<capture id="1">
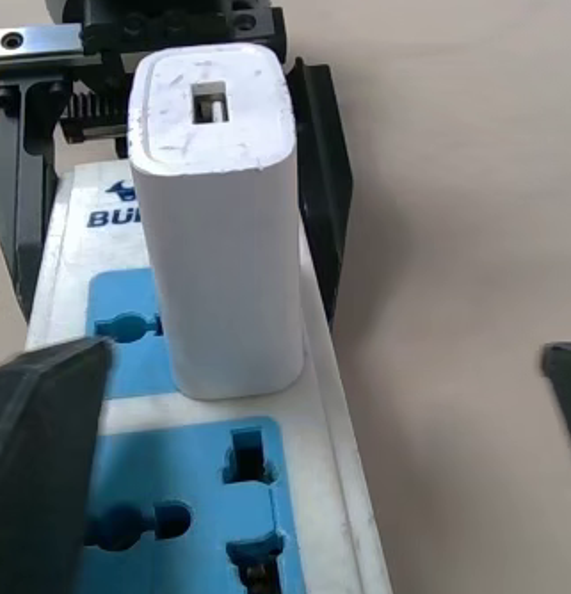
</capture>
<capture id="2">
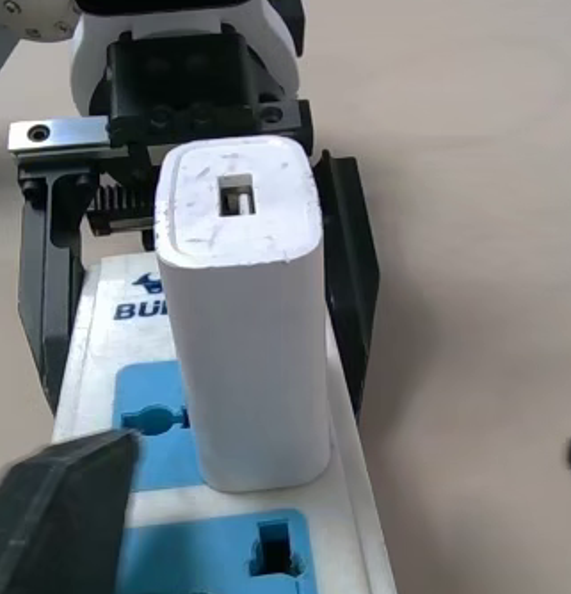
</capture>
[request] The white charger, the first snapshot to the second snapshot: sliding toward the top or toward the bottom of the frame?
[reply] toward the bottom
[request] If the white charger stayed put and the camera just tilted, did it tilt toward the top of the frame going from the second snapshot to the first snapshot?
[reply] no
